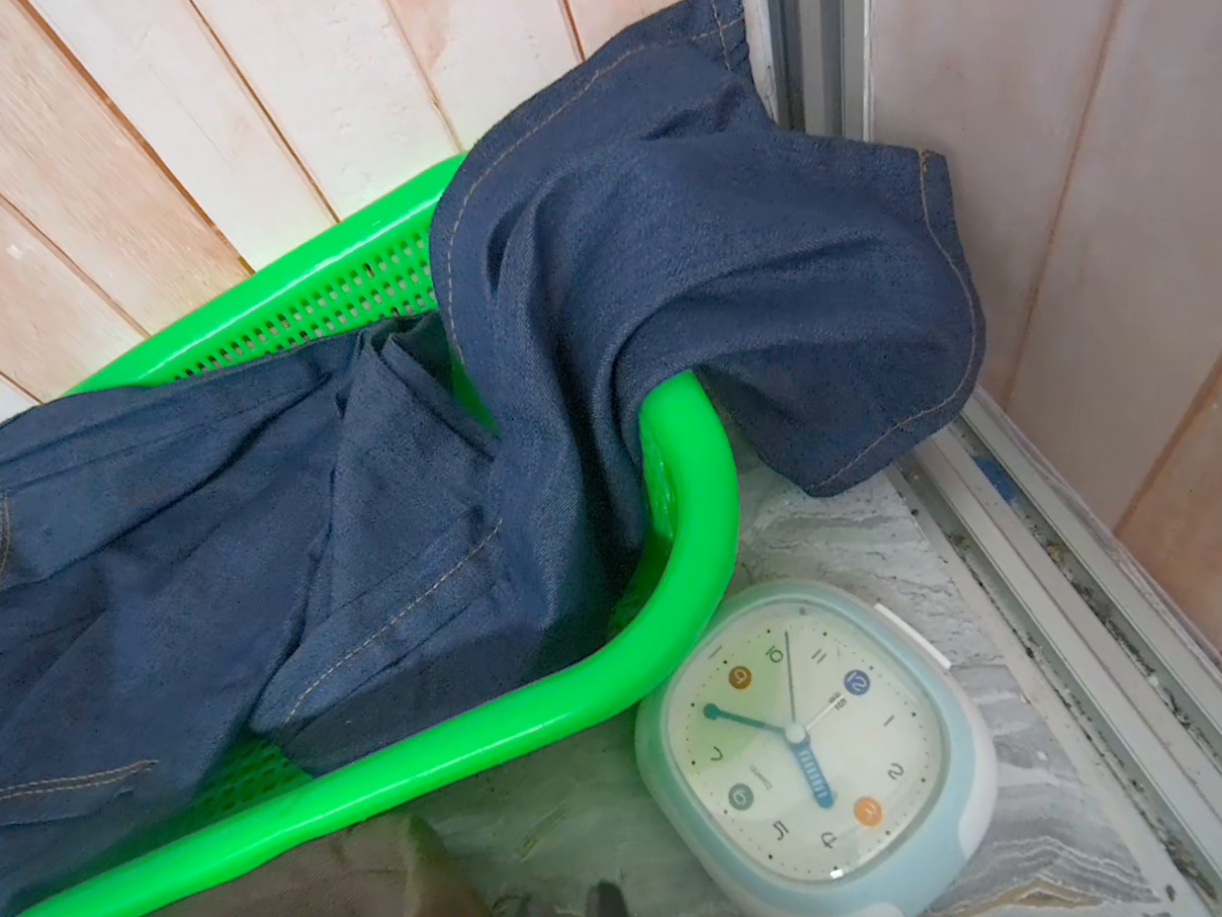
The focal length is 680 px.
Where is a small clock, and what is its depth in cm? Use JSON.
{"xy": [816, 753], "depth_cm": 21.5}
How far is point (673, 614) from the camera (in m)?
0.182
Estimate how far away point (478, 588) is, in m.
0.275
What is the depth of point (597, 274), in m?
0.220
